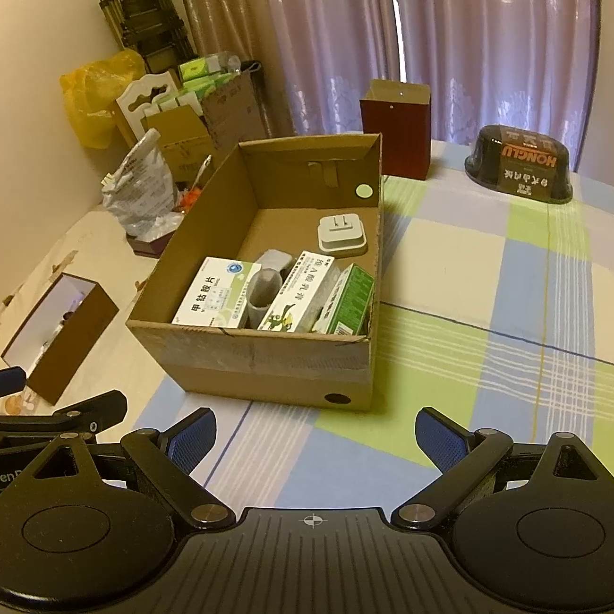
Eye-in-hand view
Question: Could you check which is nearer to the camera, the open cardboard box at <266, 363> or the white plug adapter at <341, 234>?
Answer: open cardboard box

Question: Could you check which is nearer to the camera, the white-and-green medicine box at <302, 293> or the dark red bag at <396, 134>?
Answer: white-and-green medicine box

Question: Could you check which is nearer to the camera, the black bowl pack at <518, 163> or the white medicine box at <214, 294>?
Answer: white medicine box

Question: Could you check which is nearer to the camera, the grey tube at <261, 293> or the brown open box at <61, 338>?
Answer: grey tube

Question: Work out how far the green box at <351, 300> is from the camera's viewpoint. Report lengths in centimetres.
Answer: 32.3

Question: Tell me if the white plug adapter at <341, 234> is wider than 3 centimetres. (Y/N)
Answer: Y.

